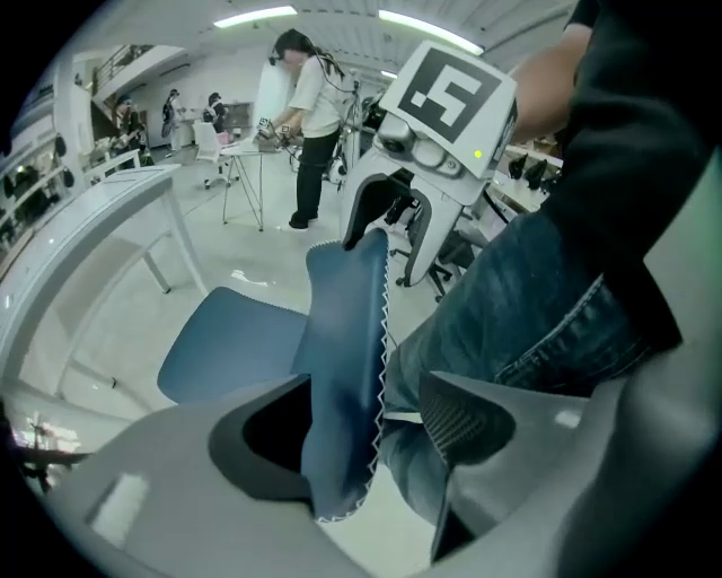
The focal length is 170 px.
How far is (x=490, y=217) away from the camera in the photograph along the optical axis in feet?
4.58

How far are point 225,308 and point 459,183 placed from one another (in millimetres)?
625

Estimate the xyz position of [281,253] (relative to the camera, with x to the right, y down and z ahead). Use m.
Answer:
(-0.640, -0.294, 1.248)

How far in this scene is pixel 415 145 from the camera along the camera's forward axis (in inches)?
4.00

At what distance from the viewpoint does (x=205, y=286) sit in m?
0.88

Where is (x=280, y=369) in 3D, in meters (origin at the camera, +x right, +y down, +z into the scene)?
(-0.217, 0.208, 0.398)

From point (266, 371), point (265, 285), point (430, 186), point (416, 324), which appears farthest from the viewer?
point (416, 324)

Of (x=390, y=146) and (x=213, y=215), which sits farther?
(x=213, y=215)

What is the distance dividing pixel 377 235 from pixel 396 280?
1200mm

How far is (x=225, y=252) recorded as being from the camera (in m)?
1.09

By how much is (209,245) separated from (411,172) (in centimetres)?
162.7

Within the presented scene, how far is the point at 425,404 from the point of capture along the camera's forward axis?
8.4cm

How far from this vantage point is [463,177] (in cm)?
10.3

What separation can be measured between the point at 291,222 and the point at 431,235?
1.65 meters

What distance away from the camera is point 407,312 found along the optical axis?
123.1 cm

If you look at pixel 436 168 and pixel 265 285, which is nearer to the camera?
pixel 436 168

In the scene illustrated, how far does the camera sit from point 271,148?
3.077 feet
